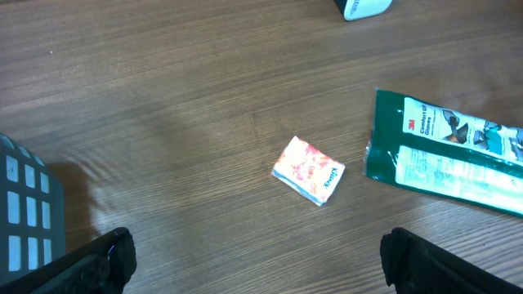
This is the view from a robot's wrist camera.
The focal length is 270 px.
> can u tell if the small red-and-white tissue packet at (306, 168) is left or right of gripper
Return JSON.
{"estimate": "right"}
> What is the distance that the fingertips are from the printed label at (433, 172)? Measure in millimeters. Return JSON.
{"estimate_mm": 337}
> Would the gripper still be short of the small red-and-white tissue packet at (306, 168) after advancing 460mm in the direction it points? Return JSON.
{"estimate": false}
